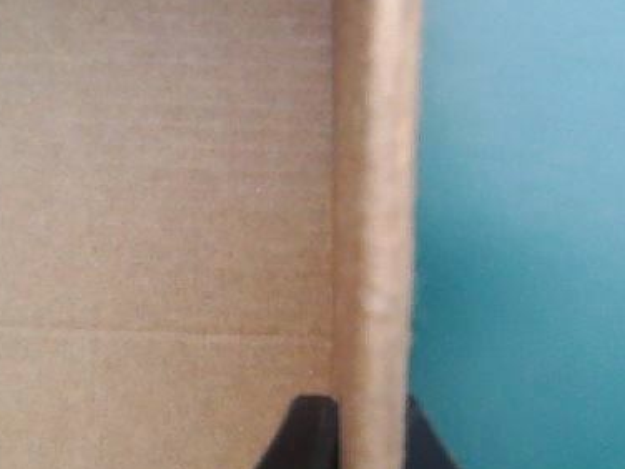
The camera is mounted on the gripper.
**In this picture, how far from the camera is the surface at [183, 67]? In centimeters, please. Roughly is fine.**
About 17 centimeters from the camera.

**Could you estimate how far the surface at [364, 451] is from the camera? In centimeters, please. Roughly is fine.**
That's 9 centimeters.

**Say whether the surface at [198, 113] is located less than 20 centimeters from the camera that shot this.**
Yes

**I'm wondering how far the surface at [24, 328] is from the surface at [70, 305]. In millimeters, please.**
Approximately 12 millimeters.

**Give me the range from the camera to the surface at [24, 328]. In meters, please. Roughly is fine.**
Estimated at 0.18 meters.

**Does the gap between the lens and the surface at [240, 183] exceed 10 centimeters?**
Yes

